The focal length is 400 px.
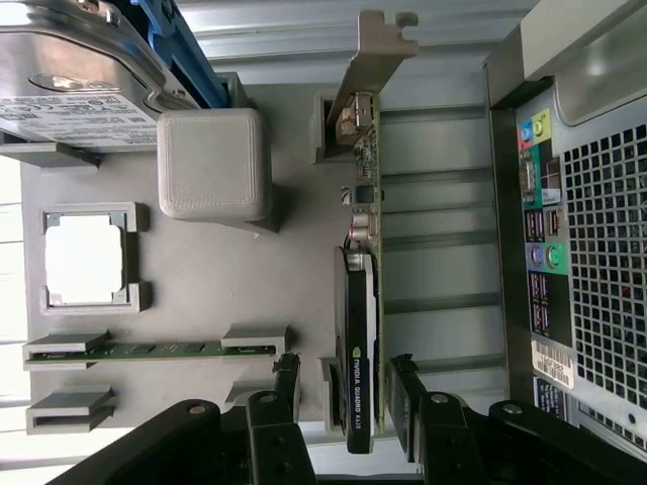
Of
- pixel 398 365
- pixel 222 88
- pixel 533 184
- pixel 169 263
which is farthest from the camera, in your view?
pixel 169 263

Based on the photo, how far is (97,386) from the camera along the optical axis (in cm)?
24.2

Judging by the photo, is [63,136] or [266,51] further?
[266,51]

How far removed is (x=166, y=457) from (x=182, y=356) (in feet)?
0.466

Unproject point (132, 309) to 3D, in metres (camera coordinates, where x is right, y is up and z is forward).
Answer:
(-0.110, -0.036, 0.230)

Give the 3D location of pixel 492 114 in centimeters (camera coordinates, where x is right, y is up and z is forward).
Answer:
(10.0, 7.8, 23.3)

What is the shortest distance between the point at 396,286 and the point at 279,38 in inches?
6.78

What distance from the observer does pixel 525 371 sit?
0.236 metres

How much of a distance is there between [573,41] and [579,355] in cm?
14.2

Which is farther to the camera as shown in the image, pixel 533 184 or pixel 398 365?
pixel 533 184

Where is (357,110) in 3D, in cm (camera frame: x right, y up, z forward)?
(1.5, 5.7, 16.6)

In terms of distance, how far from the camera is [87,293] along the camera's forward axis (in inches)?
8.95

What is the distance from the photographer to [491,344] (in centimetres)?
25.1

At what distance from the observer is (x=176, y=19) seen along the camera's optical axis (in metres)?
0.127

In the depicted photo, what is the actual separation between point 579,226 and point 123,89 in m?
0.202

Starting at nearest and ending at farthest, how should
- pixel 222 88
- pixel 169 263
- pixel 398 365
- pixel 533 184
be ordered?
pixel 398 365
pixel 222 88
pixel 533 184
pixel 169 263

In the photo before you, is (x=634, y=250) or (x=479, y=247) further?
(x=479, y=247)

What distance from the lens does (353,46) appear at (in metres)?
0.249

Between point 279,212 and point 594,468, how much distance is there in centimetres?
19.7

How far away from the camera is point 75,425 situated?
0.218m

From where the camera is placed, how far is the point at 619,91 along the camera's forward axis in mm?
159

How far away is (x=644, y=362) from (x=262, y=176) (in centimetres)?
16.4

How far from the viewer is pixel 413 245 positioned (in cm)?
25.0
